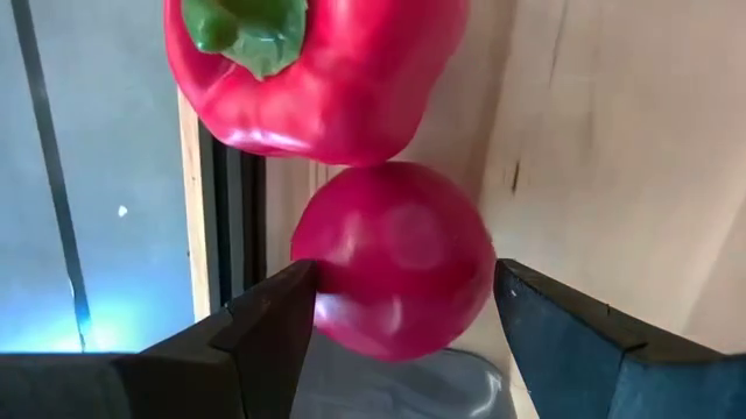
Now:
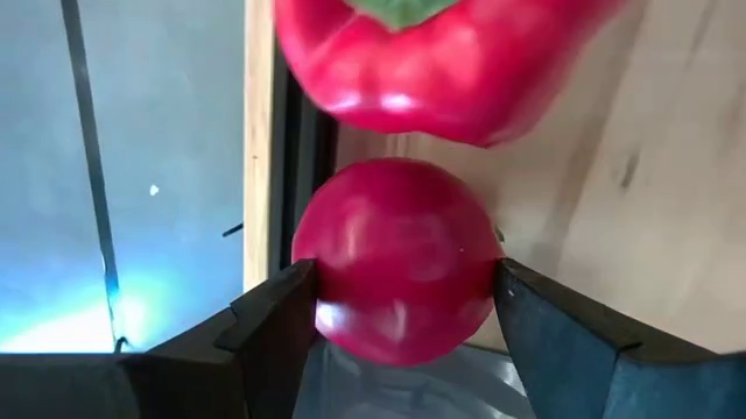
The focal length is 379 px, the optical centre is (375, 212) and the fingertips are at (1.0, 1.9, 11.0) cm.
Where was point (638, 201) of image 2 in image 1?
[525, 206]
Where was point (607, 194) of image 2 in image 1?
[500, 196]
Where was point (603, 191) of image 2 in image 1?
[496, 193]
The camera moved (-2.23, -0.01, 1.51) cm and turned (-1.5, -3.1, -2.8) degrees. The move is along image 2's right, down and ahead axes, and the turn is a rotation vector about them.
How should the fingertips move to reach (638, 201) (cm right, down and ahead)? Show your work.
Match in image 1: (525, 206)
Lens distortion: small
Corrected for the turn = (525, 206) rotated by (1.5, 3.1, 2.8) degrees = (550, 204)
Parallax in x = 550 − 638 = -88 px
Pixels from centre = 550 − 375 = 175 px
Depth = (focal length × move right − pixels from centre × move ahead) / parallax = (379 × (-2.23) − 175 × 1.51) / (-88) = (-845.17 − 264.25) / (-88) = -1109.42 / (-88) = 12.6 cm
Right of the camera = (x − centre x) × depth / focal length = (638 − 375) × 12.6 / 379 = 8.7 cm
Down from the camera = (y − centre y) × depth / focal length = (201 − 212) × 12.6 / 379 = -0.4 cm
Offset = (right, down, depth) − fingertips = (8.7, -0.4, 12.6) − (1.0, 1.9, 11.0) = (7.7, -2.3, 1.6) cm
Would the fingertips close on that exact spot? no
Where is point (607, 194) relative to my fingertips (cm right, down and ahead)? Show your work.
Match in image 1: (500, 196)
Lens distortion: small
Corrected for the turn = (500, 196) rotated by (1.5, 3.1, 2.8) degrees = (524, 192)
Parallax in x = 524 − 607 = -83 px
Pixels from centre = 524 − 375 = 149 px
Depth = (focal length × move right − pixels from centre × move ahead) / parallax = (379 × (-2.23) − 149 × 1.51) / (-83) = (-845.17 − 224.99) / (-83) = -1070.16 / (-83) = 12.9 cm
Right of the camera = (x − centre x) × depth / focal length = (607 − 375) × 12.9 / 379 = 7.9 cm
Down from the camera = (y − centre y) × depth / focal length = (194 − 212) × 12.9 / 379 = -0.6 cm
Offset = (right, down, depth) − fingertips = (7.9, -0.6, 12.9) − (1.0, 1.9, 11.0) = (6.9, -2.5, 1.9) cm
Would the fingertips close on that exact spot? no
